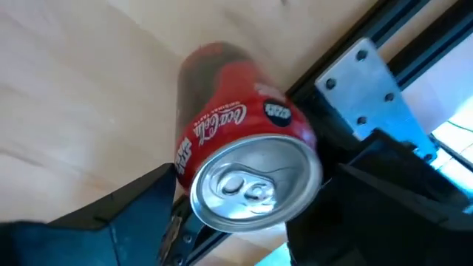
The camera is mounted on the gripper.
1. From where this photo was taken, how far away is the red cola can? Answer in a sentence.
The red cola can appears at a camera distance of 90 millimeters.
2. the red cola can broader than 120 millimeters
True or false?
false
